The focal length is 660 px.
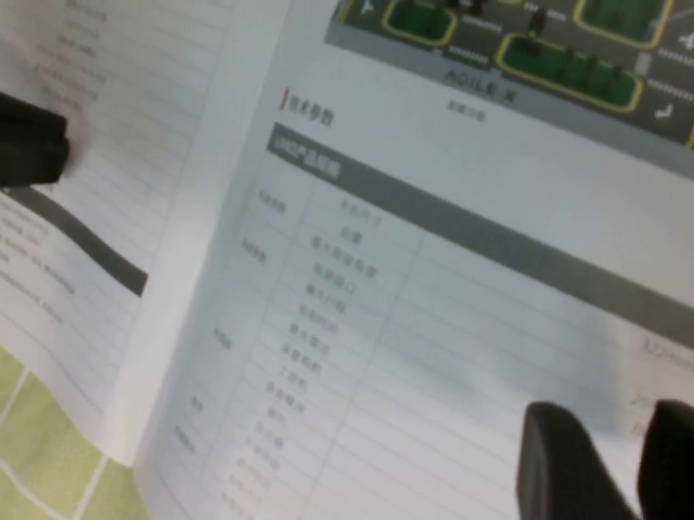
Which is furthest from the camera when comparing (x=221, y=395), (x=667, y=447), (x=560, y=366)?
(x=221, y=395)

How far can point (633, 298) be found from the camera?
5.21 inches

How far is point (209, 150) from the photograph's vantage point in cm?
19.2

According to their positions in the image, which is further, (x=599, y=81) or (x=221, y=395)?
(x=221, y=395)

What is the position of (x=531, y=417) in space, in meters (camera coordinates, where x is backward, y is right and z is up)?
(-0.108, 0.031, -0.023)

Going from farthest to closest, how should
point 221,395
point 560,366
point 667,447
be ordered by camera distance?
point 221,395
point 560,366
point 667,447

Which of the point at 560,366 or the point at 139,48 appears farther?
the point at 139,48

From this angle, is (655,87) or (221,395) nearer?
(655,87)

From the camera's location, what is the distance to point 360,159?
159 mm

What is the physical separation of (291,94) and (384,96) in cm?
2.8

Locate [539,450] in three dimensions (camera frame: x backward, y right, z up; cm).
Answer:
(-9.7, 2.8, -2.6)

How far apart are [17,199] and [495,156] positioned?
0.173 meters

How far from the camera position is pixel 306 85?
168 millimetres

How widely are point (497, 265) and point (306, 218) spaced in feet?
0.165

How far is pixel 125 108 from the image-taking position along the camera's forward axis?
0.686 ft

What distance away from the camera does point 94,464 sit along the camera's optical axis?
8.62 inches

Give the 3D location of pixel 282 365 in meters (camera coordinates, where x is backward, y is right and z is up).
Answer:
(-0.170, -0.016, -0.024)

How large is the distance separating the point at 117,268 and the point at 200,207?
0.129 feet

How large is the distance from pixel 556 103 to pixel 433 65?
29mm

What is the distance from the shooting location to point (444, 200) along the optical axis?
5.84 inches

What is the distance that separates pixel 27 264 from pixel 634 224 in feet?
0.643

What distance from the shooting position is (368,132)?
15.8 cm

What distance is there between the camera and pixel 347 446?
16.0 centimetres
